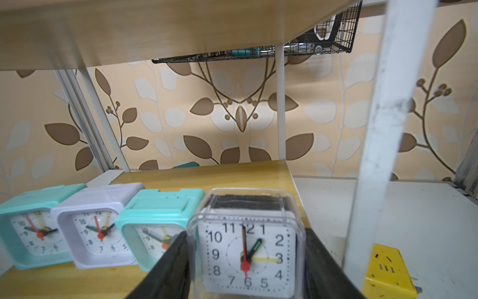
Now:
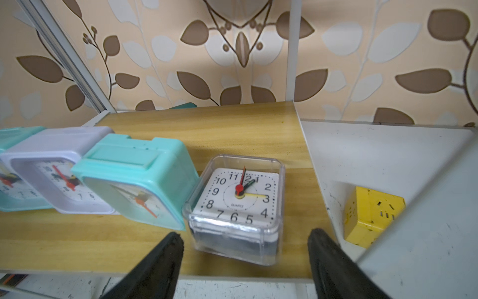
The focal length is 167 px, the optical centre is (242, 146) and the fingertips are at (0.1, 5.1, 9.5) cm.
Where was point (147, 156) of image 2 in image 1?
[180, 202]
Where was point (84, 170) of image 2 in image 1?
[127, 218]
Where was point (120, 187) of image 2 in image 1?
[150, 233]
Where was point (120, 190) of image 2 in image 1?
[150, 236]
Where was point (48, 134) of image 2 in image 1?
[91, 191]
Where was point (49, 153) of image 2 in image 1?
[98, 205]
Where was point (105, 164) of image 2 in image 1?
[147, 211]
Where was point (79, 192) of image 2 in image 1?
[102, 244]
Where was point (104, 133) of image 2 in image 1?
[138, 188]
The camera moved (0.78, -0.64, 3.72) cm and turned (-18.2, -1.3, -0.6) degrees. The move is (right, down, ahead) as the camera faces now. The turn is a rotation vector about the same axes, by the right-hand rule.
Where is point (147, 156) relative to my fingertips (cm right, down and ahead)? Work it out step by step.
In image 1: (180, 202)
Lens distortion: small
With the camera's turn undone = (180, 202) rotated by (18.2, 1.3, 0.6) degrees = (187, 146)
Shift in x = 187 − 147 = 40 px
Pixels from centre = 187 − 242 = -55 px
Depth = (focal length × move right − pixels from centre × move ahead) / shift = (167 × 0.78 − (-55) × 3.72) / 40 = (130.26 − (-204.6)) / 40 = 334.86 / 40 = 8.4 cm
Right of the camera = (x − centre x) × depth / focal length = (147 − 242) × 8.4 / 167 = -4.8 cm
Down from the camera = (y − centre y) × depth / focal length = (156 − 146) × 8.4 / 167 = 0.5 cm
Offset = (right, down, depth) − fingertips = (-4.8, 0.5, 8.4) − (0.1, 5.1, 9.5) = (-4.9, -4.6, -1.1) cm
If I closed now, would that point be between the fingertips? no
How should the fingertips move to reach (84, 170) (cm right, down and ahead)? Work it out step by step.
In image 1: (127, 218)
Lens distortion: small
With the camera's turn undone = (127, 218) rotated by (18.2, 1.3, 0.6) degrees = (141, 159)
Shift in x = 141 − 84 = 57 px
Pixels from centre = 141 − 242 = -101 px
Depth = (focal length × move right − pixels from centre × move ahead) / shift = (167 × 0.78 − (-101) × 3.72) / 57 = (130.26 − (-375.72)) / 57 = 505.98 / 57 = 8.9 cm
Right of the camera = (x − centre x) × depth / focal length = (84 − 242) × 8.9 / 167 = -8.4 cm
Down from the camera = (y − centre y) × depth / focal length = (170 − 146) × 8.9 / 167 = 1.3 cm
Offset = (right, down, depth) − fingertips = (-8.4, 1.3, 8.9) − (0.1, 5.1, 9.5) = (-8.5, -3.8, -0.6) cm
If I closed now, would that point be between the fingertips? no
